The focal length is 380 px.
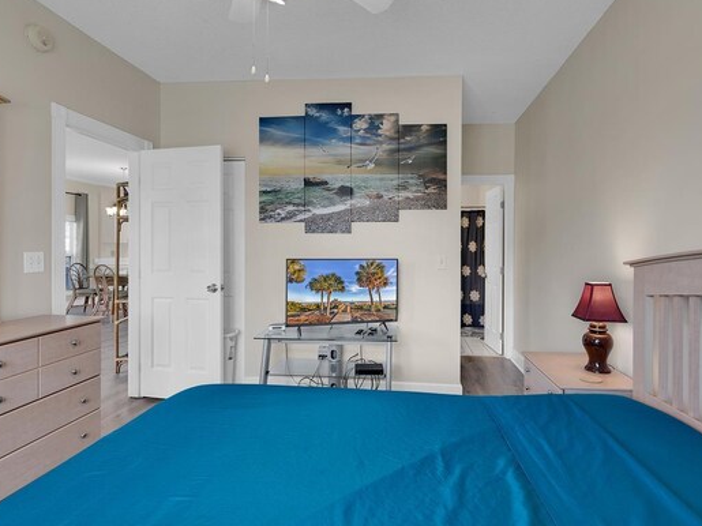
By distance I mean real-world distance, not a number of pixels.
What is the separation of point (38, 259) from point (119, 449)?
198 centimetres

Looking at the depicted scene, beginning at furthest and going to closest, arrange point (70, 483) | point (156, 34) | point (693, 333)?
point (156, 34)
point (693, 333)
point (70, 483)

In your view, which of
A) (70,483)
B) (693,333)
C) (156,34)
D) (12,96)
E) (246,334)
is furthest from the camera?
(246,334)

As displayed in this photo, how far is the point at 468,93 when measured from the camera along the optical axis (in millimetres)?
3452

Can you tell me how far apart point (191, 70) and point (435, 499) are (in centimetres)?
355

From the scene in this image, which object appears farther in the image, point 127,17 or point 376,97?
point 376,97

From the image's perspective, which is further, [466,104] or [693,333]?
[466,104]

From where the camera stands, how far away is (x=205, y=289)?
122 inches

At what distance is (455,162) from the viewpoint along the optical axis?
315 centimetres

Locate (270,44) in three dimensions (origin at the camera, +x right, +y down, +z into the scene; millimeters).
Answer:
(-571, -1574, 2829)

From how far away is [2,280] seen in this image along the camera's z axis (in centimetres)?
222

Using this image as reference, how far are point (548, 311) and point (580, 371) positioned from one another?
1.30 meters

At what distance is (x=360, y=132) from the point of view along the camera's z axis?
128 inches

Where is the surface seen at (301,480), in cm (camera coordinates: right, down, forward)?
(-11, 49, 84)

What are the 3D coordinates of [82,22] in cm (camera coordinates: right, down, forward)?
(-175, -157, 265)

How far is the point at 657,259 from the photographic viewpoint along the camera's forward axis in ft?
4.17

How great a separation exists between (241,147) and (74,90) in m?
1.16

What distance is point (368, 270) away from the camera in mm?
3093

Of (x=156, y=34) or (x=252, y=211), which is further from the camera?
(x=252, y=211)

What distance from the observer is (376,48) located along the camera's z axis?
111 inches

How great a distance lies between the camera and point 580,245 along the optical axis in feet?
8.35

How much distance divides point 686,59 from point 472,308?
4.57 metres

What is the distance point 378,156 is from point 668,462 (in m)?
2.78
